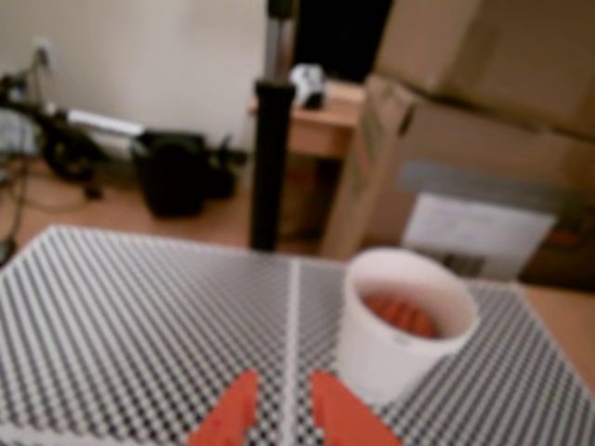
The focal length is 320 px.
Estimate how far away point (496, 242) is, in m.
0.573
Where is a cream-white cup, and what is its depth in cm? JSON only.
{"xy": [383, 360], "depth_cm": 21.7}
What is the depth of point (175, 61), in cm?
95.4
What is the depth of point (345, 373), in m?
0.256
